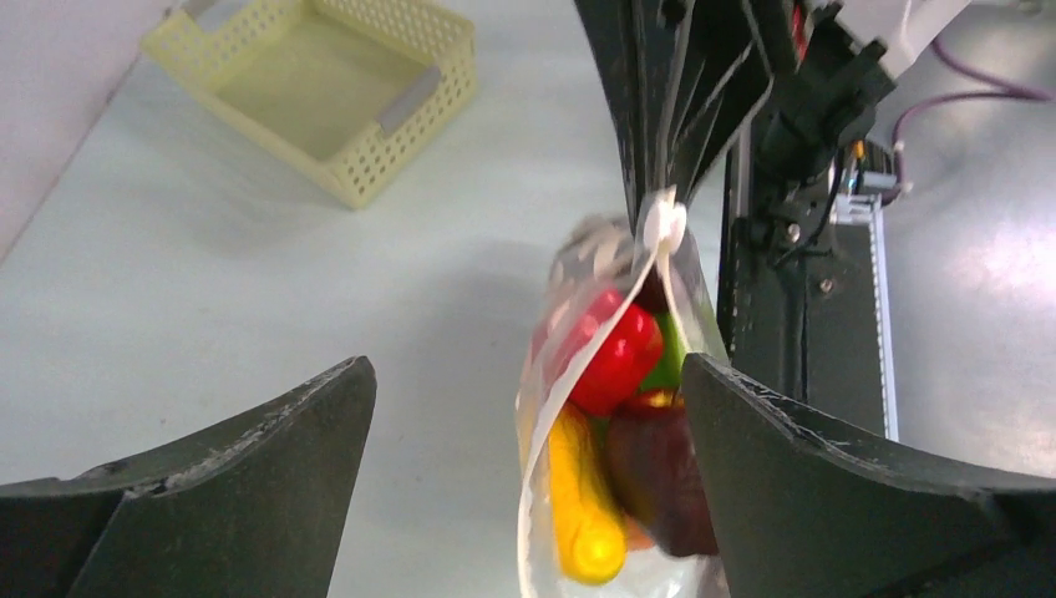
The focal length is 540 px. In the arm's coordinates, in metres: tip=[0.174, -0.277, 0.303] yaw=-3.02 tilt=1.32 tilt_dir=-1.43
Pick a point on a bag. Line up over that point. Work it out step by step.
Bag: at (614, 510)
Where the gripper would land: (551, 456)
Error right in the picture ~ 0.031 m
Error up in the picture ~ -0.026 m
Picture right, in the arm's axes = (cos(yaw), sin(yaw)) = (cos(-3.02), sin(-3.02)) = (-0.993, -0.121)
Picture up, in the arm's axes = (-sin(yaw), cos(yaw)) = (0.121, -0.993)
Move = error right * picture right + error up * picture up = 0.031 * (-0.993, -0.121) + (-0.026) * (0.121, -0.993) = (-0.034, 0.022) m
Target = tip + move = (0.174, -0.277) + (-0.034, 0.022) = (0.140, -0.255) m
Distance to move = sqrt((-0.034)**2 + 0.022**2) = 0.040 m
Lined up already (within 0.02 m)? 0.040 >= 0.02, so no
